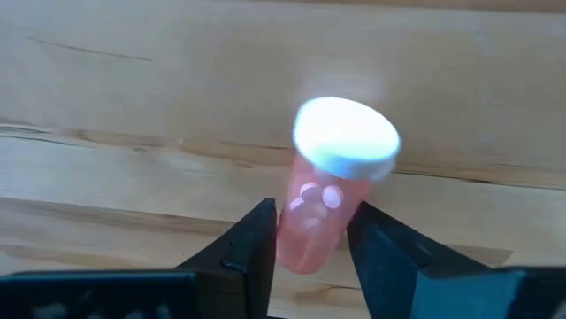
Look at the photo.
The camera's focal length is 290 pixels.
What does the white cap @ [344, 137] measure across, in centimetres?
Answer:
2 cm
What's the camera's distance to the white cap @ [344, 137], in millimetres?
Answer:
79 mm
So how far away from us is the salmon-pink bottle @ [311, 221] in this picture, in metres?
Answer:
0.09 m
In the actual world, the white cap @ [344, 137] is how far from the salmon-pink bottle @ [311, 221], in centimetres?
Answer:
3 cm
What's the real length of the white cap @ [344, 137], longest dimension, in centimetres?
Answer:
3 cm
